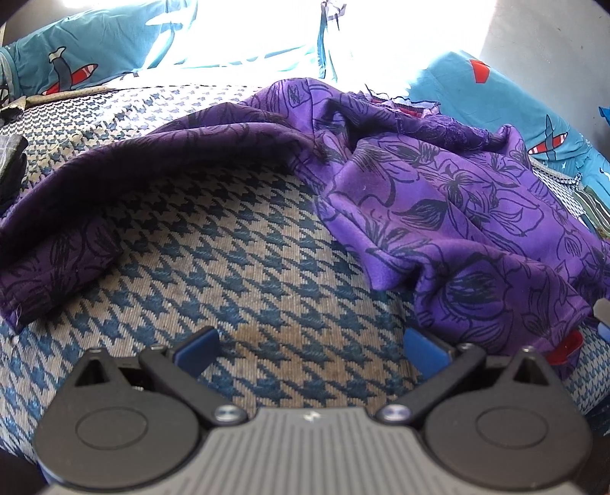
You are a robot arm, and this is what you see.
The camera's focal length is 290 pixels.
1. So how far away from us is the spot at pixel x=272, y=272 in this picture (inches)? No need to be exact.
About 7 inches.
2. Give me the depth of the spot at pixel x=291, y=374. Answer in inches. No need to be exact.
About 6 inches.
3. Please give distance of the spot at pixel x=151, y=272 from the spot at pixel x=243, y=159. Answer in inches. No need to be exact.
About 6 inches.
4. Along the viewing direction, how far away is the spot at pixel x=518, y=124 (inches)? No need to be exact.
About 19 inches.
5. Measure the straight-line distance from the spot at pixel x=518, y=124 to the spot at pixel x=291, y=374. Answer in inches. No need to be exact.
About 28 inches.
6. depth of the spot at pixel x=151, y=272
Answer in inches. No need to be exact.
About 7 inches.
